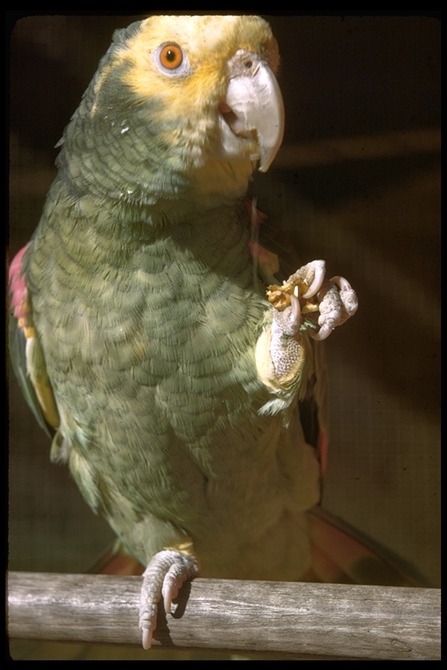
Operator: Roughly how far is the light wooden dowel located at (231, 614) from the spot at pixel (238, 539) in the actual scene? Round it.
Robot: About 0.08 metres.
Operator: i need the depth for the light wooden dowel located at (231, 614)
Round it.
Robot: 0.43 metres or so.
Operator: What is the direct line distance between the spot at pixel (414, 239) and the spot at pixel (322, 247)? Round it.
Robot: ~0.04 metres
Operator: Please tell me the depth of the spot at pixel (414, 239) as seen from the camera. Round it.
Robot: Around 0.47 metres.
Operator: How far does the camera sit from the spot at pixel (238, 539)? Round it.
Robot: Roughly 0.51 metres from the viewpoint.
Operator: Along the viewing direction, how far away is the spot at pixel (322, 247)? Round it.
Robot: Estimated at 0.48 metres.
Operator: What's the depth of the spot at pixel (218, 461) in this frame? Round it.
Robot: It's about 0.47 metres away.
